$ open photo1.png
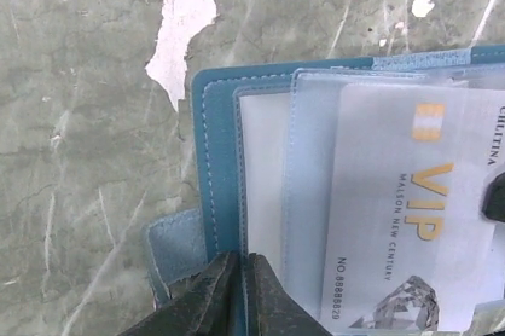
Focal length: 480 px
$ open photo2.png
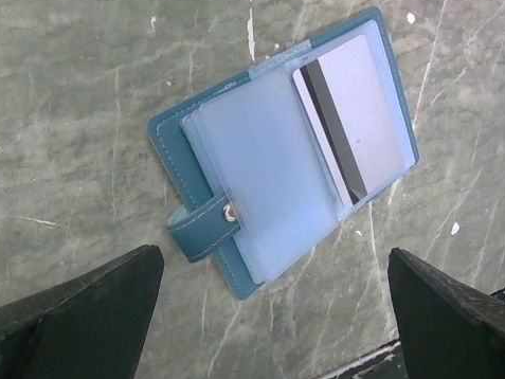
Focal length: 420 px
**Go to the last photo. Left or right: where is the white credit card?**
right

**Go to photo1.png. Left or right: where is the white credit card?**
right

